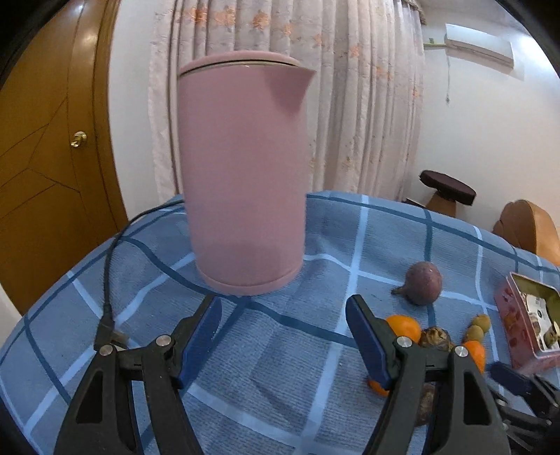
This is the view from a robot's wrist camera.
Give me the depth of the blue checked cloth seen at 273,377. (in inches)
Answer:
Approximately 5.7in
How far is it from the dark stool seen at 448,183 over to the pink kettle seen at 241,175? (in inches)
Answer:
Approximately 82.2in
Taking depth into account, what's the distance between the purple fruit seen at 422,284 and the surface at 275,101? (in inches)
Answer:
Approximately 8.6in
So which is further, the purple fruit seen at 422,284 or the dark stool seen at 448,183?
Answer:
The dark stool
